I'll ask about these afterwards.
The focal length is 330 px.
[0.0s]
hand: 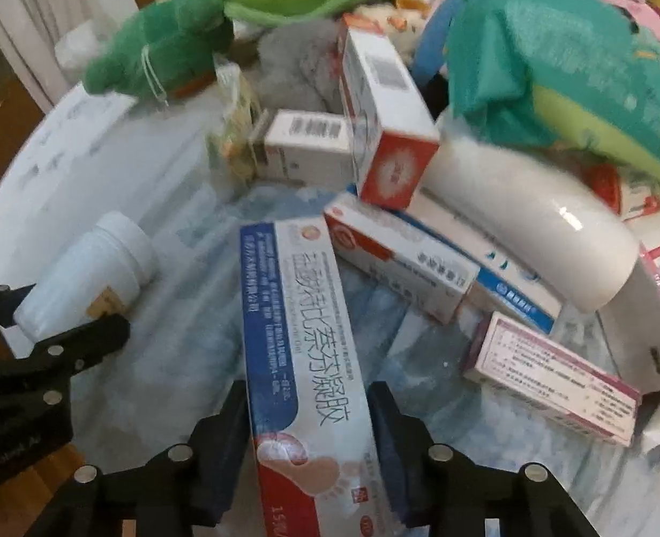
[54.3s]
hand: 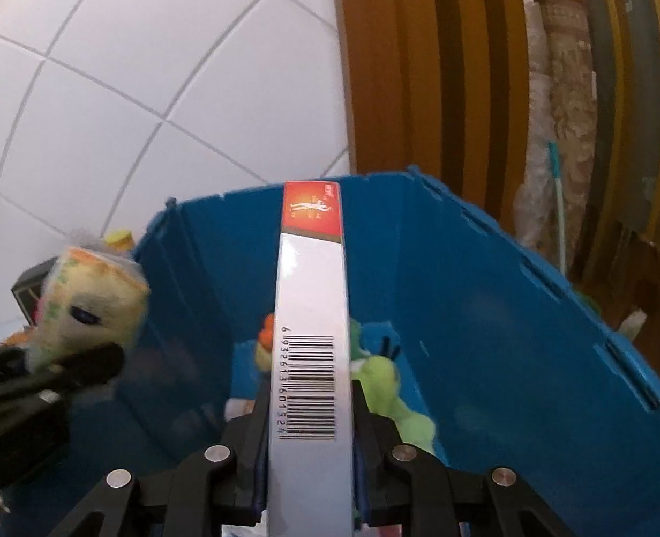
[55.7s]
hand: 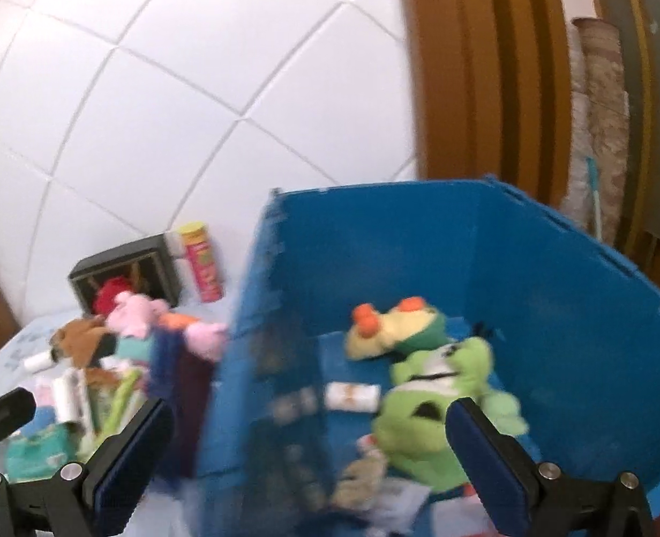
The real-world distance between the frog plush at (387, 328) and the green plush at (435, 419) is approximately 223 millimeters.
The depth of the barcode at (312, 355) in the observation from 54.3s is 96 millimeters.
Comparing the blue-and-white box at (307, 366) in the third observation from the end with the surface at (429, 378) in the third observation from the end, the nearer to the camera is the blue-and-white box at (307, 366) in the third observation from the end.
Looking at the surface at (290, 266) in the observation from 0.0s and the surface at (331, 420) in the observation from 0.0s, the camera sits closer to the surface at (331, 420) in the observation from 0.0s.
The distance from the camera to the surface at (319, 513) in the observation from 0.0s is 81 millimeters.
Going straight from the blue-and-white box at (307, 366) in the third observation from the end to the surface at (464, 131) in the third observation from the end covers 107 millimeters.
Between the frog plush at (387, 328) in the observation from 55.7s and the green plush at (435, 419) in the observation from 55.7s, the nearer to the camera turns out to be the green plush.
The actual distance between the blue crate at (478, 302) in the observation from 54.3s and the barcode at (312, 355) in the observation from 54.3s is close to 300 millimeters.
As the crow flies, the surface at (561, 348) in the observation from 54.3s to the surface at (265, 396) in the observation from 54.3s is 237 millimeters.
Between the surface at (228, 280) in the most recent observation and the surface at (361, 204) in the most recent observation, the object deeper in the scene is the surface at (228, 280) in the most recent observation.
